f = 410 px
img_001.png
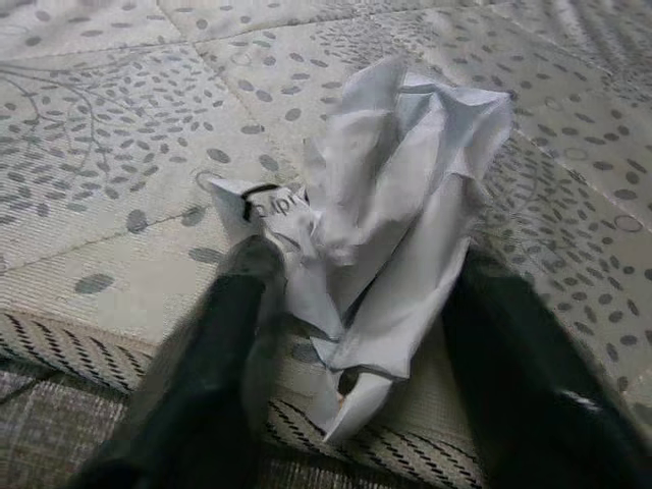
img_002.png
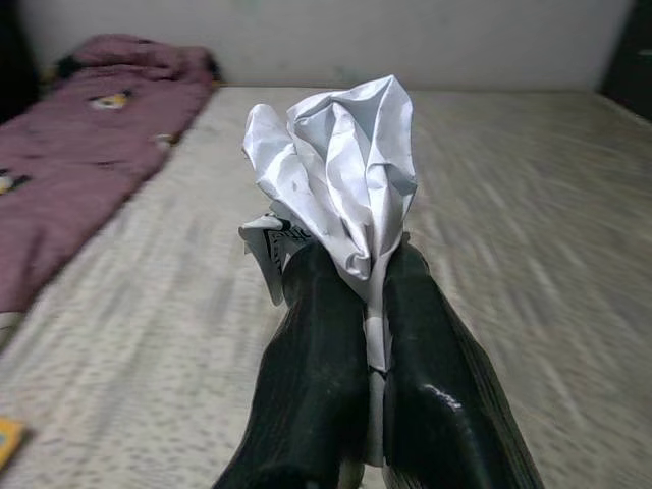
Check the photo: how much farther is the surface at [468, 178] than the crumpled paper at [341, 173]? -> 78.0 centimeters.
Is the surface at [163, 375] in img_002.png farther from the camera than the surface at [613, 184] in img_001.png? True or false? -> True.
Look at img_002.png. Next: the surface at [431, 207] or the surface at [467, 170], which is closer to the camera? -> The surface at [431, 207].
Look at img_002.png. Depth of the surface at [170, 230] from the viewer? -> 70.9 centimeters.
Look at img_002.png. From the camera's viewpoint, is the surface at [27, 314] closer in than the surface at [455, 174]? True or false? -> True.
